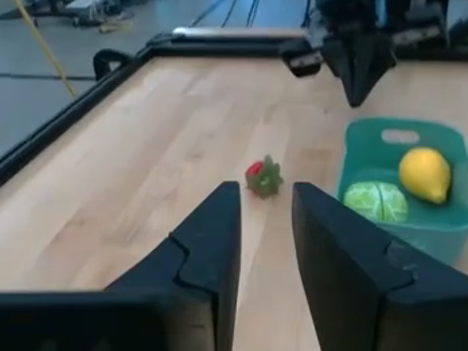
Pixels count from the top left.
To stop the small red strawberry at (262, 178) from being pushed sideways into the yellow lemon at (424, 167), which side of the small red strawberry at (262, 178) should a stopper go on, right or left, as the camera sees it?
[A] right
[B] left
[A] right
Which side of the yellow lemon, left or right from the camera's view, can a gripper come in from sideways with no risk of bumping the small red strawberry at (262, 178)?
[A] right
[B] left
[A] right
